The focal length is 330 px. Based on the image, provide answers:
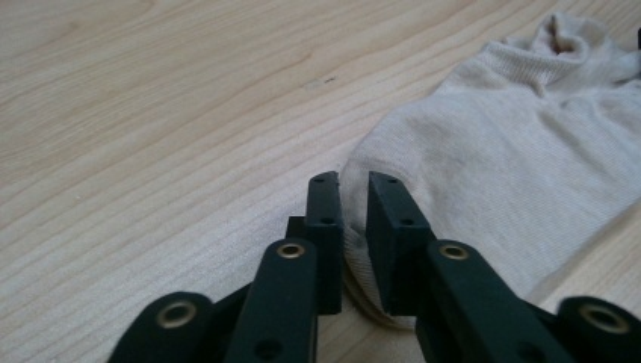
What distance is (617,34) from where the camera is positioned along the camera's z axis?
0.19 meters

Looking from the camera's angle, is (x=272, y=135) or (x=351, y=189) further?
(x=272, y=135)

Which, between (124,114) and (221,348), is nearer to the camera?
(221,348)

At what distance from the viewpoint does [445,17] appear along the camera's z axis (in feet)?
0.64

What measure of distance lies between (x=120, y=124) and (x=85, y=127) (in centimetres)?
1.5

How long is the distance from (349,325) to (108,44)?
0.604 feet

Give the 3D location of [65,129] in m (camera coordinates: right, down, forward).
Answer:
(-0.112, -0.023, 0.143)

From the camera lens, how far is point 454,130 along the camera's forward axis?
124 mm

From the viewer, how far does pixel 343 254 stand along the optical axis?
0.317 feet

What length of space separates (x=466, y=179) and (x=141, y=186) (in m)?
0.12

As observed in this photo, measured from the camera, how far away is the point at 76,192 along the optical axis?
4.98 inches

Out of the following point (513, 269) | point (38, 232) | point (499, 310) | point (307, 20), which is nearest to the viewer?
point (499, 310)

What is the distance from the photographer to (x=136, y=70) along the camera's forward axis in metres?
0.16

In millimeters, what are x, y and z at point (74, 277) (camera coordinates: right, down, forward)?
(-83, 32, 110)

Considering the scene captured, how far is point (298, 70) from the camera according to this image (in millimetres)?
166

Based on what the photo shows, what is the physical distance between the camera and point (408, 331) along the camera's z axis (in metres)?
0.10

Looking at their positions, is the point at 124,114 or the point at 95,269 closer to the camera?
the point at 95,269

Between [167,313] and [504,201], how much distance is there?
10.0 cm

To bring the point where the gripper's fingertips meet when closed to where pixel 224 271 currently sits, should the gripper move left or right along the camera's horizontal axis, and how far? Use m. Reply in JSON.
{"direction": "left", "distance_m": 0.043}

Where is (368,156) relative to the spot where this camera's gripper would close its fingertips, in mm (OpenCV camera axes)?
(7, -16, 3)

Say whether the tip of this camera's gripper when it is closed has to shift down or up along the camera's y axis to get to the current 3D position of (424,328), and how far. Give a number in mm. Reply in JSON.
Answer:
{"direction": "down", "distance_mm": 24}

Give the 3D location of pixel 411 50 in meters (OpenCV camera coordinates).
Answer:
(0.049, -0.071, 0.177)

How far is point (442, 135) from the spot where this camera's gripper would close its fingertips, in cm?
4.5

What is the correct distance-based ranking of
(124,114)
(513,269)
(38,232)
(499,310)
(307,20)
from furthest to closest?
(307,20) → (124,114) → (38,232) → (513,269) → (499,310)

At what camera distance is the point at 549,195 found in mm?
110

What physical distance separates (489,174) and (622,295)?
61 millimetres

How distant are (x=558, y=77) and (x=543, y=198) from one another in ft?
0.28
